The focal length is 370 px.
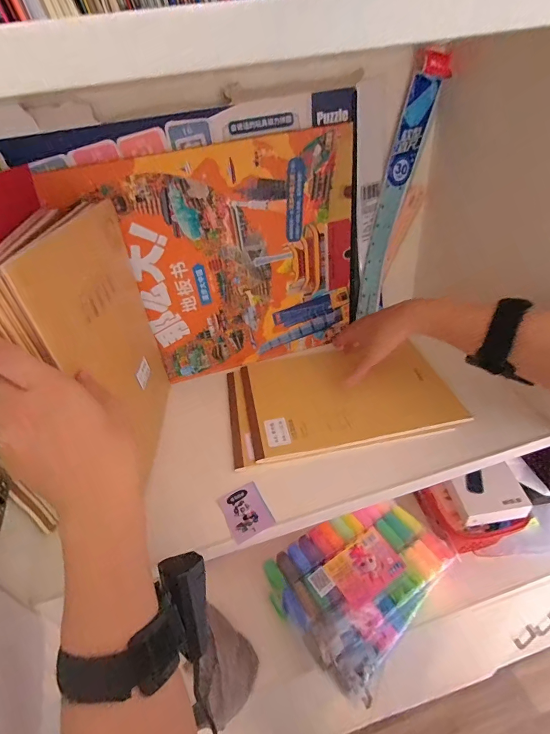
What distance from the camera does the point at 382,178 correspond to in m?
0.497

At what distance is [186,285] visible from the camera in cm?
47.7

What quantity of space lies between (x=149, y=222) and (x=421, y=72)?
35.8cm

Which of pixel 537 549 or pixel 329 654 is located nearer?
pixel 329 654

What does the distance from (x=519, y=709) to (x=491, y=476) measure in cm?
93.5

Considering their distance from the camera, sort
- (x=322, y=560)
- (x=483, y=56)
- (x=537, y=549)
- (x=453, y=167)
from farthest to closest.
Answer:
(x=537, y=549) > (x=322, y=560) > (x=453, y=167) > (x=483, y=56)

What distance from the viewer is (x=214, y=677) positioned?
567mm

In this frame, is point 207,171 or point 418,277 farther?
point 418,277

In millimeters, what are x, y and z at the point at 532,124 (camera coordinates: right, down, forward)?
(256, -241, 370)

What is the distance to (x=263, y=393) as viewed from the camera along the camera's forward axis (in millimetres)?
489

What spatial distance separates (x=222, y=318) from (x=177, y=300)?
0.066m

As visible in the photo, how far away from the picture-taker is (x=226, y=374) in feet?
1.820

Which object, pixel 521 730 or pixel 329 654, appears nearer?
pixel 329 654

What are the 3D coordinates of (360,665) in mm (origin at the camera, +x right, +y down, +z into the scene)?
(127, 443, 554)

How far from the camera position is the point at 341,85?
0.403 metres

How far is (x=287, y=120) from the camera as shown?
16.18 inches

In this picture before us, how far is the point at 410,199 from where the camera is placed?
0.533 m

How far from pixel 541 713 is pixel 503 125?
1453 mm

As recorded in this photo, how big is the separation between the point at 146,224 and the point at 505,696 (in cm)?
150.7

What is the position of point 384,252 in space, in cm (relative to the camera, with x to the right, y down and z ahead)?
(16.3, -17.1, 55.8)

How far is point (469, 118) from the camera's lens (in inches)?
17.11

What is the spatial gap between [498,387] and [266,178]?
1.275ft

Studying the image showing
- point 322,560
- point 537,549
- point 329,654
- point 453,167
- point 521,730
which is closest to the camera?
point 453,167
